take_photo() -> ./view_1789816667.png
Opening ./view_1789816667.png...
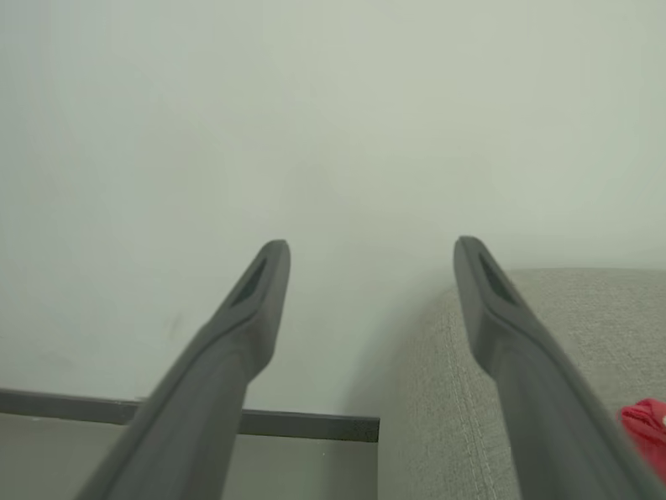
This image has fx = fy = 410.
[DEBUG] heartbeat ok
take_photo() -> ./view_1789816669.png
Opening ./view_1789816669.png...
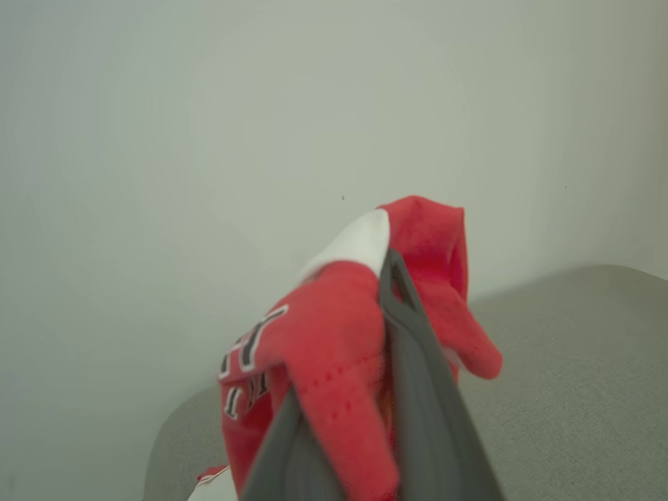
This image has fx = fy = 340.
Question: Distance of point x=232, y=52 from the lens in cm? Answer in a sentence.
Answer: The z-distance from the camera to point x=232, y=52 is 36.3 cm.

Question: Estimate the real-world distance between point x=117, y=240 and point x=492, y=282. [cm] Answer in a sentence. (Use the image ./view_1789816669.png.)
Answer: From point x=117, y=240 to point x=492, y=282 it is 58.0 cm.

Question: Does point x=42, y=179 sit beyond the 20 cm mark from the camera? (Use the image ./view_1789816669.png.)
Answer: Yes.

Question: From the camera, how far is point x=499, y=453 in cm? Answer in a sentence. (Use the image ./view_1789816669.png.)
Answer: Relative to the camera, point x=499, y=453 sits at a depth of 33.3 cm.

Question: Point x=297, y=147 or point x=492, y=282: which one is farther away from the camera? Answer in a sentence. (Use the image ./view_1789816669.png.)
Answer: Depth comparison of point x=297, y=147 and point x=492, y=282: the farther is point x=492, y=282.

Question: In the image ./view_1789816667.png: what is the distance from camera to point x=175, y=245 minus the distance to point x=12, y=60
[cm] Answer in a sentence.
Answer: The camera's distance to point x=175, y=245 is greater than its distance to point x=12, y=60 by 8.8 cm.

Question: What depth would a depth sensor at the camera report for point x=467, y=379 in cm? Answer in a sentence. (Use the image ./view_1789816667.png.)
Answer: The estimated depth of point x=467, y=379 from the camera is 25.8 cm.

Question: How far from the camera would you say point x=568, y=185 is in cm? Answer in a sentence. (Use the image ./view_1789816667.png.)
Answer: The camera is separated from point x=568, y=185 by 36.8 cm.

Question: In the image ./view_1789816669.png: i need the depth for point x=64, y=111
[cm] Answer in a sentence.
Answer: The z-distance from the camera to point x=64, y=111 is 33.9 cm.

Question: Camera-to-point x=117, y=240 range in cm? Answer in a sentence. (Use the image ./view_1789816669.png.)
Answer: Looking through the camera, point x=117, y=240 is about 39.9 cm away.

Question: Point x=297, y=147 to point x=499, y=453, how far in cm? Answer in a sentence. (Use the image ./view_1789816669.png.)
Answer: Taking depth into account, point x=297, y=147 and point x=499, y=453 are 40.2 cm apart.

